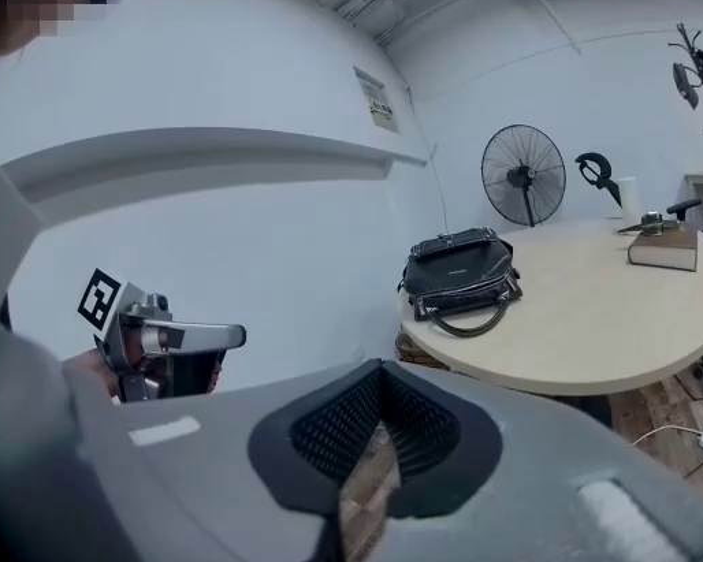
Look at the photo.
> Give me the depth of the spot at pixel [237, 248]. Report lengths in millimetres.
About 746 millimetres
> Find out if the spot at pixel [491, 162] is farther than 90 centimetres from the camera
Yes
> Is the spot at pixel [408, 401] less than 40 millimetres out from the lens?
No
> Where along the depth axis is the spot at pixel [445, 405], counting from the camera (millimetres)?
About 65 millimetres
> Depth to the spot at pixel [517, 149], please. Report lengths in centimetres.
About 103.7 centimetres
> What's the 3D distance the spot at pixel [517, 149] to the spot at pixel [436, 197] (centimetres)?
About 81.6 centimetres
